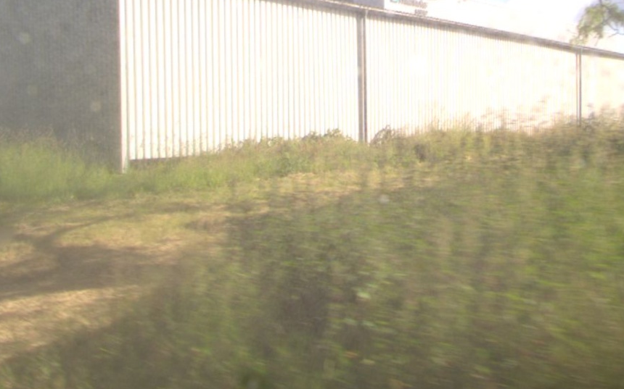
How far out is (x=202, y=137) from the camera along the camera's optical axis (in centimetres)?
1608

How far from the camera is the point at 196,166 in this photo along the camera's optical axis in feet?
43.4

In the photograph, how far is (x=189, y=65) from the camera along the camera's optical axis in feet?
51.5

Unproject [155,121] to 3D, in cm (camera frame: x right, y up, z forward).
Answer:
(-327, 151, 1519)

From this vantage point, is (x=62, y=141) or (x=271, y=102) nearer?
(x=62, y=141)

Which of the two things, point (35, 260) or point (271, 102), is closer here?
point (35, 260)

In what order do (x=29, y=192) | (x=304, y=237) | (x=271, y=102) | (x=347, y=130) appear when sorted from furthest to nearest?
(x=347, y=130)
(x=271, y=102)
(x=29, y=192)
(x=304, y=237)

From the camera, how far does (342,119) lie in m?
19.4

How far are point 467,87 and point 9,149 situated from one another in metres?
15.6

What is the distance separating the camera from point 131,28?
47.8ft

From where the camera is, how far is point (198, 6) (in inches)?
619

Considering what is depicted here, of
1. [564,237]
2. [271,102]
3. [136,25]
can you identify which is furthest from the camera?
[271,102]

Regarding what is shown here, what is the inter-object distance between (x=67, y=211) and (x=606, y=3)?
951 centimetres

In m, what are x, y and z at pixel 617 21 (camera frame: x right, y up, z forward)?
(5.62, 3.06, 12.56)

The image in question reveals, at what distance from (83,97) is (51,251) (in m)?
8.65

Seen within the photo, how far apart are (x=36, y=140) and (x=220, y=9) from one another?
4.92m

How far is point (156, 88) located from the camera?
49.6ft

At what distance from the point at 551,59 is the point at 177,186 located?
67.9 feet

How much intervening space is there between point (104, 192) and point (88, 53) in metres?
4.71

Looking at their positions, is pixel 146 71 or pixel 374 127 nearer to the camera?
pixel 146 71

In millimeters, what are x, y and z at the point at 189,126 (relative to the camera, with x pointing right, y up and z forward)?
(-2679, 1460, 15789)

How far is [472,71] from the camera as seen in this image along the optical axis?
2419cm

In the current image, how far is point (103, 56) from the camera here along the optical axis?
49.3 feet
